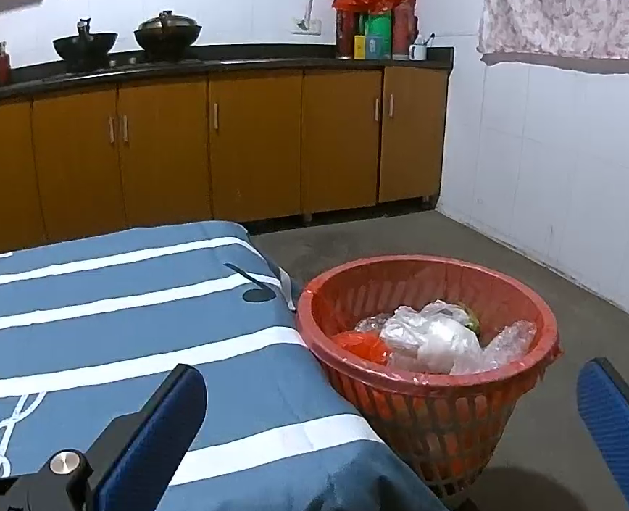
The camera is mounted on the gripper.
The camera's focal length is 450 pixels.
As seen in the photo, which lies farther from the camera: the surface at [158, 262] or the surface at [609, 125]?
The surface at [609, 125].
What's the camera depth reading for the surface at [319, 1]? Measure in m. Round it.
Approximately 2.2 meters.
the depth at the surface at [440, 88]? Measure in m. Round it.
Approximately 2.0 meters.
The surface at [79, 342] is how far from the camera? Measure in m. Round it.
Approximately 0.4 meters.
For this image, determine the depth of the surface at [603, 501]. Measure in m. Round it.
Approximately 0.6 meters.
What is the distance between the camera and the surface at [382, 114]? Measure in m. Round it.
Approximately 2.0 meters.
